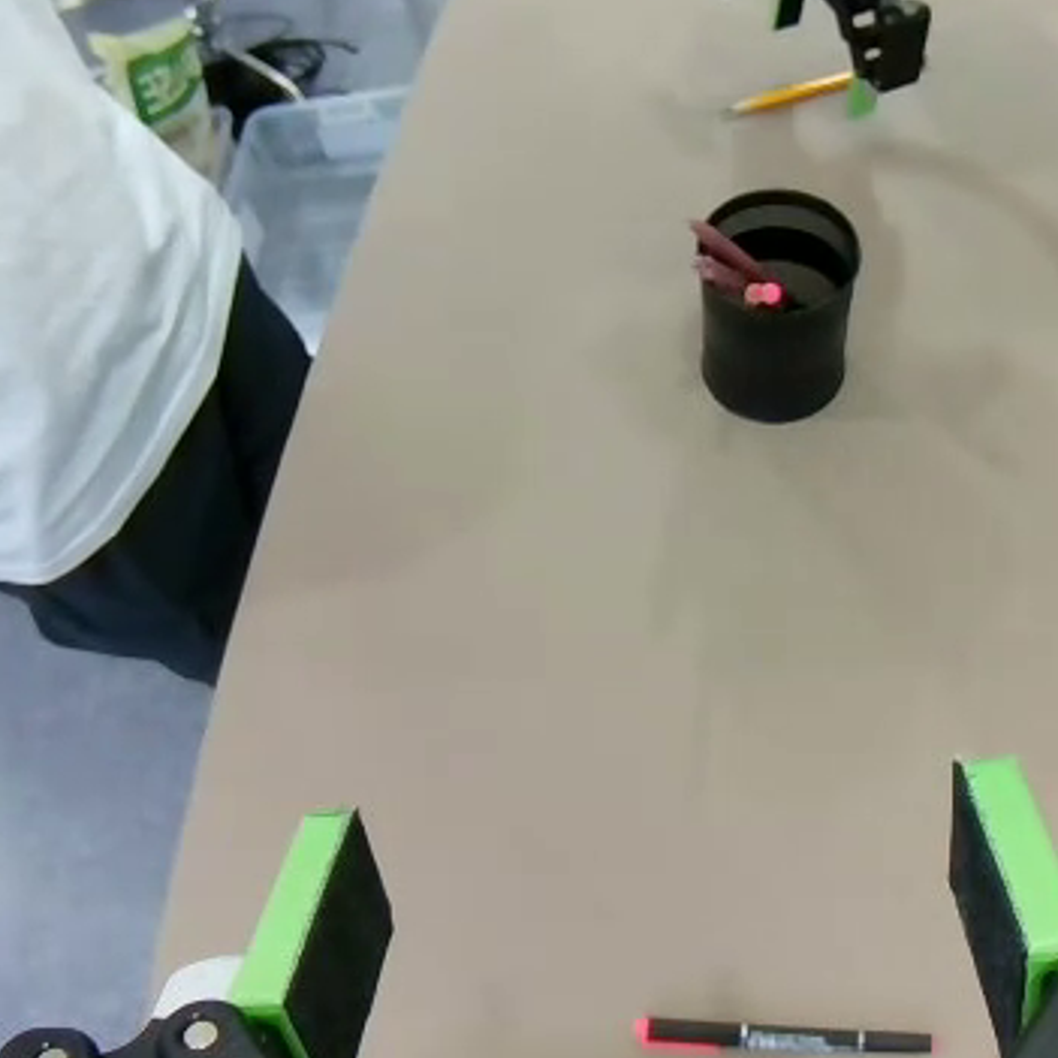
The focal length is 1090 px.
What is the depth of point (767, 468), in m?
0.587
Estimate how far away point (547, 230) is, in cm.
67.3
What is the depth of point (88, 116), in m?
0.625
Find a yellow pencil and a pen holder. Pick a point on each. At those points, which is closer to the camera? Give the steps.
Yellow pencil: at (746, 103), depth ≈ 71.2 cm
Pen holder: at (773, 360), depth ≈ 55.0 cm
Depths: 55.0 < 71.2
Closer: pen holder
